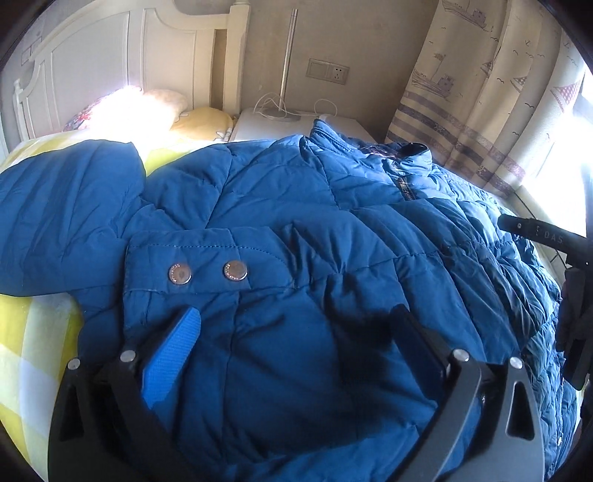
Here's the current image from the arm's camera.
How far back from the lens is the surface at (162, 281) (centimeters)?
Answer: Approx. 10.5 centimeters
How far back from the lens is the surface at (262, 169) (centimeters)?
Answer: Approx. 21.0 centimeters
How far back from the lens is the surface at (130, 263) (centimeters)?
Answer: Approx. 10.4 centimeters
